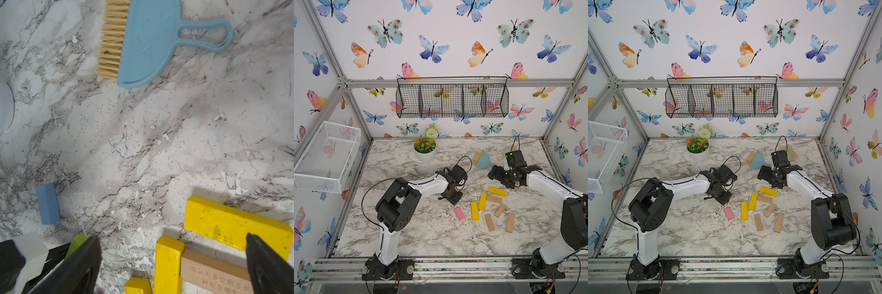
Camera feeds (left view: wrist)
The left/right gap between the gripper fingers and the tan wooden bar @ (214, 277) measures 0.044 m to the right.
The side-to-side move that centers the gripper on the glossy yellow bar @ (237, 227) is 0.061 m to the right.
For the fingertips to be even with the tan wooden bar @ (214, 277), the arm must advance 0.035 m.
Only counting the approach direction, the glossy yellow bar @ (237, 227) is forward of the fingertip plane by 0.046 m.
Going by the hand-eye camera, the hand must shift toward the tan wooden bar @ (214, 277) down.
